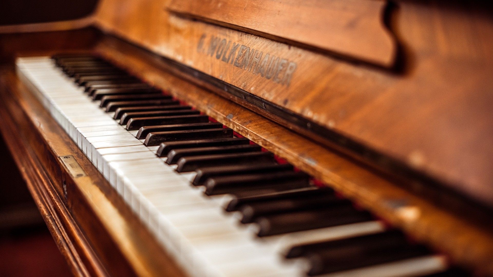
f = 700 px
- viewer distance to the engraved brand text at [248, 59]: 77.7 centimetres
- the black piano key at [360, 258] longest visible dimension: 8.7 centimetres
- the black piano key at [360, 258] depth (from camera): 51.3 centimetres
